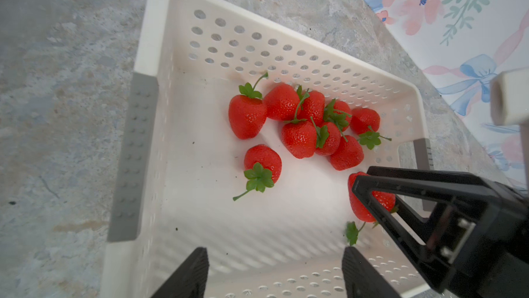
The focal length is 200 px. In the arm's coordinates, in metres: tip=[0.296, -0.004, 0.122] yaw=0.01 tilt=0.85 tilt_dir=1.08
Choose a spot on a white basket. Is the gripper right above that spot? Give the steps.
White basket: at (274, 240)
Spot straight below the gripper: (221, 226)
Error right in the picture ≈ 0.056 m
Error up in the picture ≈ -0.017 m
Picture right, in the arm's axes = (cos(yaw), sin(yaw)) = (cos(0.01), sin(0.01)) = (1.000, 0.010)
Picture up, in the arm's axes = (-sin(yaw), cos(yaw)) = (-0.010, 1.000)
Move = error right * picture right + error up * picture up = 0.056 * (1.000, 0.010) + (-0.017) * (-0.010, 1.000) = (0.056, -0.016) m
Goal = tip + move = (0.296, -0.004) + (0.056, -0.016) = (0.352, -0.020) m
Distance to move = sqrt(0.056^2 + (-0.016)^2) = 0.058 m
Lined up (within 0.02 m)? 0.058 >= 0.02, so no
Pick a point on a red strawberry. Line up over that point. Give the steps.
Red strawberry: at (346, 157)
Spot straight below the gripper: (221, 226)
Error right in the picture ≈ 0.140 m
Error up in the picture ≈ 0.068 m
Picture right, in the arm's axes = (cos(yaw), sin(yaw)) = (cos(0.01), sin(0.01)) = (1.000, 0.010)
Picture up, in the arm's axes = (-sin(yaw), cos(yaw)) = (-0.010, 1.000)
Move = error right * picture right + error up * picture up = 0.140 * (1.000, 0.010) + 0.068 * (-0.010, 1.000) = (0.139, 0.069) m
Goal = tip + move = (0.296, -0.004) + (0.139, 0.069) = (0.435, 0.065) m
Distance to move = sqrt(0.139^2 + 0.069^2) = 0.155 m
Already lined up (within 0.02 m)? 0.155 >= 0.02, so no
